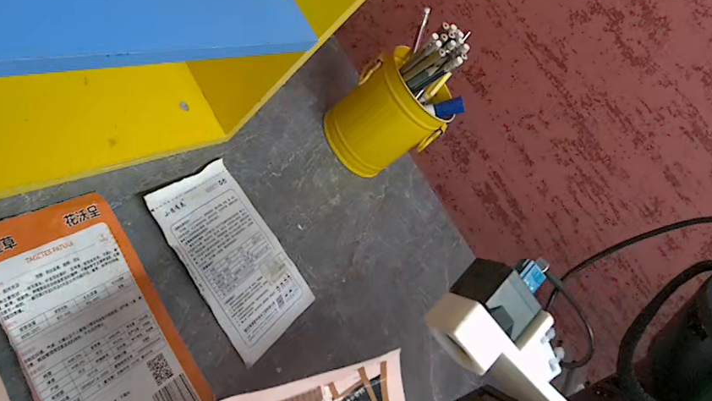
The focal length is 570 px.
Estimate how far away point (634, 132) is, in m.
0.666
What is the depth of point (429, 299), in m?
0.627
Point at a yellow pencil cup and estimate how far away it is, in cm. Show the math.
Pixel: (375, 123)
Endpoints: (361, 80), (402, 155)
Size in the image = sqrt((402 - 361)^2 + (155 - 80)^2) = 85 px
Physical size ≈ 8.9 cm
Distance = focal length * physical size / size in the image = 570 * 8.9 / 85 = 59.7 cm
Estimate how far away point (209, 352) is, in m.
0.419
